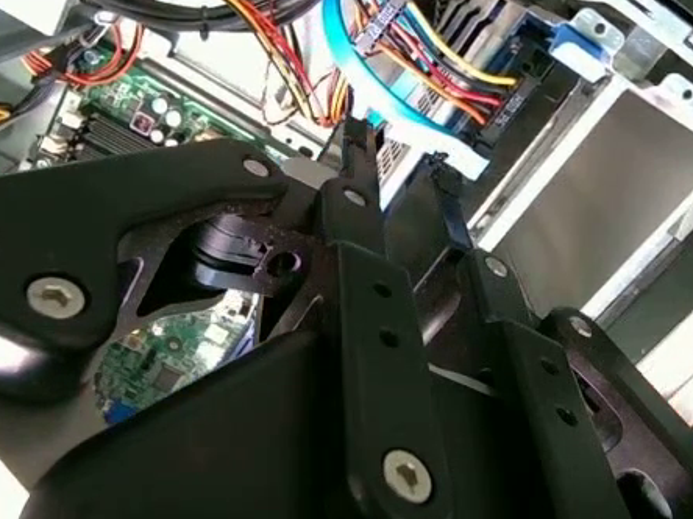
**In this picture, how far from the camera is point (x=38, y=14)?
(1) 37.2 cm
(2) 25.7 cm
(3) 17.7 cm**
3

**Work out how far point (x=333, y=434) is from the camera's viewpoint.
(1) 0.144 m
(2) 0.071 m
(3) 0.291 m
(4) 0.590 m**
2

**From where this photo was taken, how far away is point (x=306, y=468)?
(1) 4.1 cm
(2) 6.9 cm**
2

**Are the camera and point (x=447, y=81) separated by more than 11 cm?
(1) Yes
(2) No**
1

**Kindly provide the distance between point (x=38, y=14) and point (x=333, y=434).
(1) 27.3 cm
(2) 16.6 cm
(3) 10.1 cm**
2

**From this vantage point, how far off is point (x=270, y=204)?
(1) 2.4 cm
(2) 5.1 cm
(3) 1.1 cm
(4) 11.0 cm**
4

